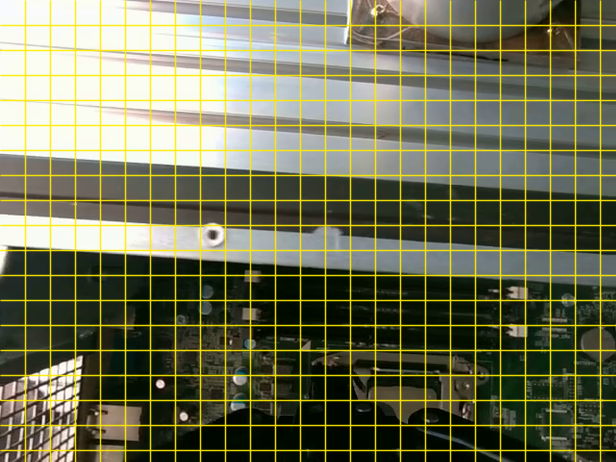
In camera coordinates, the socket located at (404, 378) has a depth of 22 centimeters.
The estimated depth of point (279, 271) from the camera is 22 centimeters.
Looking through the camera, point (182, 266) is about 22 centimeters away.
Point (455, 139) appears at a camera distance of 26 centimeters.
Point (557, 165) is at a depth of 26 centimeters.
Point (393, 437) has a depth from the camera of 10 centimeters.
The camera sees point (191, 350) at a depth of 22 centimeters.
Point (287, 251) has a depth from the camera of 8 centimeters.
